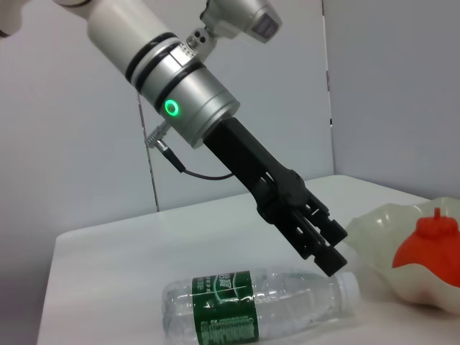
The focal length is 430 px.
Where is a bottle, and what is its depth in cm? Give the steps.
Pixel: (252, 305)
Edge pixels: (163, 317), (358, 292)
Apparent span = sqrt((358 - 163)^2 + (317 - 292)^2) = 197 px
Real span ≈ 18.7 cm
Distance = focal length * real span / apparent span = 430 * 18.7 / 197 = 40.8 cm
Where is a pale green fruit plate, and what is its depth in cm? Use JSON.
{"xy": [374, 230], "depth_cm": 51.5}
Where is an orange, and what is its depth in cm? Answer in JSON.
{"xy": [428, 248], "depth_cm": 41.2}
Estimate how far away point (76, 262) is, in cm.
64.5
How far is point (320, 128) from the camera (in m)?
0.950
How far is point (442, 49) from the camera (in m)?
0.666
